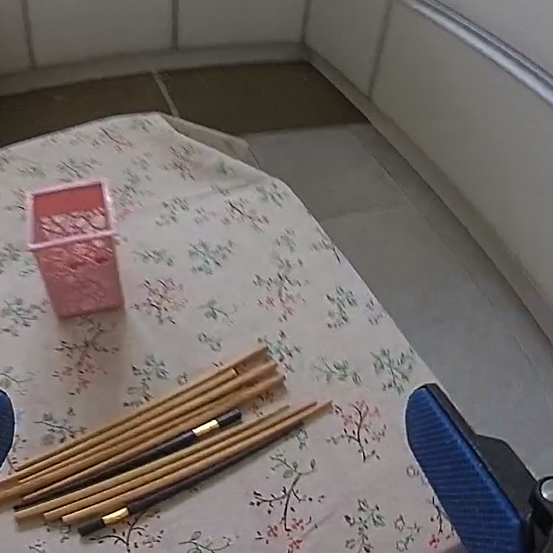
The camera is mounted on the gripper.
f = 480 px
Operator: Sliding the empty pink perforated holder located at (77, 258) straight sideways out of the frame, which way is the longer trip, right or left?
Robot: Right
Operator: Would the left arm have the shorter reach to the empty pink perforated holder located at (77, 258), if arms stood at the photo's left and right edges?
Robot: Yes
